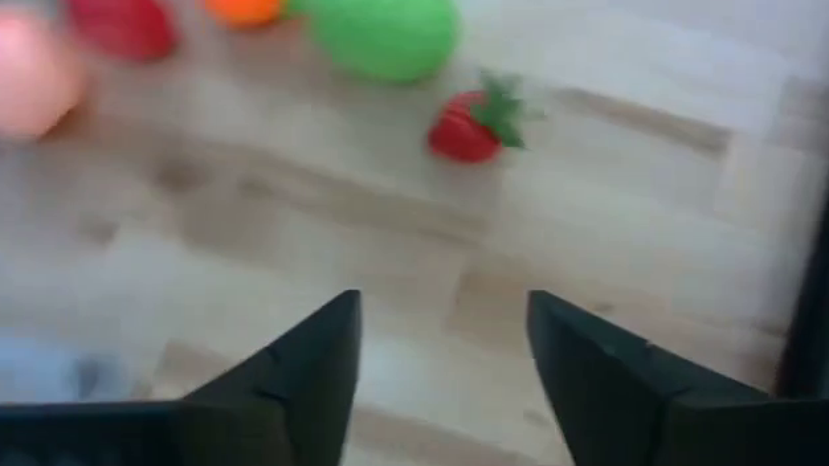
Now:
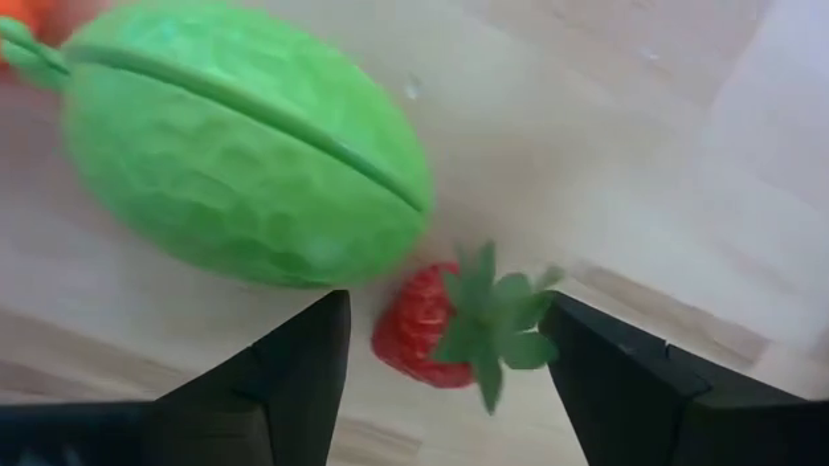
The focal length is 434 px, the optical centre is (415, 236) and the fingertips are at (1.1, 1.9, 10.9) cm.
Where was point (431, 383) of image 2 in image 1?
[468, 161]
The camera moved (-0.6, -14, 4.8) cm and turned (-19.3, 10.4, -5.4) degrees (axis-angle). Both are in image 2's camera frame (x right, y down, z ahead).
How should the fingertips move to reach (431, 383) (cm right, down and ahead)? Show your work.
Match in image 1: (468, 161)
Lens distortion: small
Without the rotation = (468, 161) rotated by (19.3, -10.4, 5.4) degrees = (405, -2)
Disparity in y = -2 - 383 = -385 px
Pixels from centre = -2 - 236 = -238 px
Depth = (focal length × move down - pixels from centre × move ahead) / disparity = (434 × (-14) - (-238) × 4.8) / (-385) = (-6076 - (-1142.4)) / (-385) = -4933.6 / (-385) = 12.8 cm
Right of the camera = (x - centre x) × depth / focal length = (431 - 415) × 12.8 / 434 = 0.5 cm
Down from the camera = (y - centre y) × depth / focal length = (383 - 236) × 12.8 / 434 = 4.3 cm
Offset = (right, down, depth) - fingertips = (0.5, 4.3, 12.8) - (1.1, 1.9, 10.9) = (-0.6, 2.4, 1.9) cm
Would closing now pinch that exact spot? no
